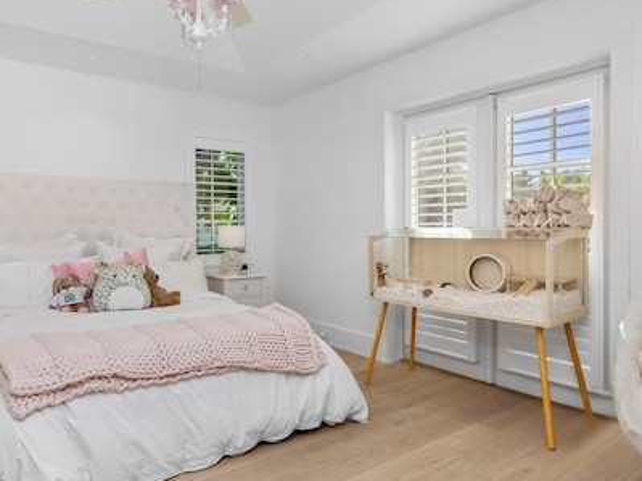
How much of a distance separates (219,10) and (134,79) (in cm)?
269

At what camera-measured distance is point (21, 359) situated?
1.96 m

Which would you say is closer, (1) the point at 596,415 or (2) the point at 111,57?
(1) the point at 596,415

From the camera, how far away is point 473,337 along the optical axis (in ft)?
12.2

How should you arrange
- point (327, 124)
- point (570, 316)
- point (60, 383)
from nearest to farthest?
point (60, 383)
point (570, 316)
point (327, 124)

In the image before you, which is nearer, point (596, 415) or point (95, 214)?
point (596, 415)

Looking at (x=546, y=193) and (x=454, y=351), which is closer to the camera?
(x=546, y=193)

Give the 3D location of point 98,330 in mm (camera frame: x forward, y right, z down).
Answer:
(2411, -1111, 448)

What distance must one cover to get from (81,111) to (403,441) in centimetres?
358

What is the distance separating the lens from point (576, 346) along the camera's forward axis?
123 inches

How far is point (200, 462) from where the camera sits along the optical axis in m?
2.28

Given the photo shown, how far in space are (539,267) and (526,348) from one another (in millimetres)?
735

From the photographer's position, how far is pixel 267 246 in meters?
5.30

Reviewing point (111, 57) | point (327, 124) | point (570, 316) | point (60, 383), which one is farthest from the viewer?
point (327, 124)

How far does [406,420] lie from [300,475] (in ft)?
2.88

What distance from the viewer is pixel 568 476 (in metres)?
2.31

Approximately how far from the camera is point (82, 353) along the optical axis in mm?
2070

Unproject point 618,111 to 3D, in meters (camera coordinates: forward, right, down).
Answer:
(2.81, 1.59, -0.69)

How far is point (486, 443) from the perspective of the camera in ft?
8.66

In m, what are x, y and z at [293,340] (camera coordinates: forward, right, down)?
(2.63, -0.15, 0.53)

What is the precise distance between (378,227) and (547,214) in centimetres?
146

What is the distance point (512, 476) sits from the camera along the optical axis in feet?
7.52

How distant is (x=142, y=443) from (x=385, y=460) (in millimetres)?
1126
